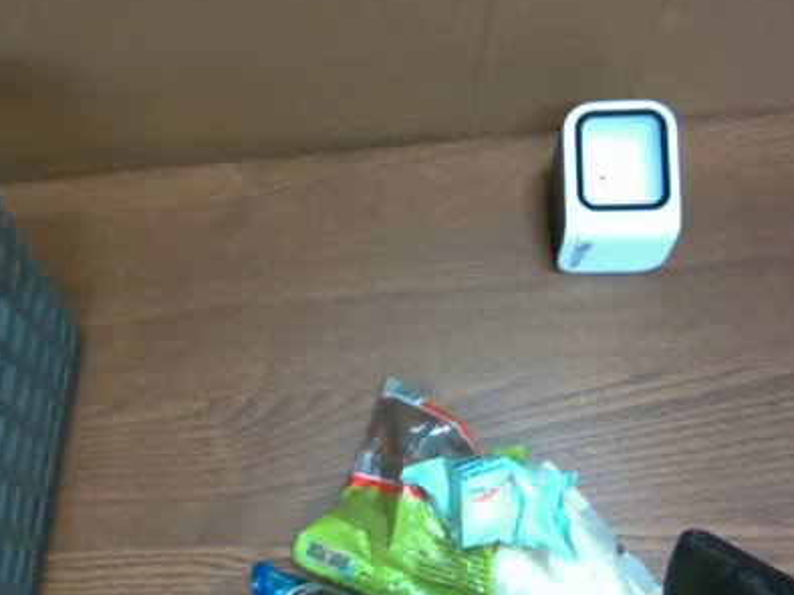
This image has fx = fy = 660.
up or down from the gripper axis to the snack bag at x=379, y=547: down
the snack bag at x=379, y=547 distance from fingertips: 38.8 centimeters
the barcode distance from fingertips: 40.0 centimeters
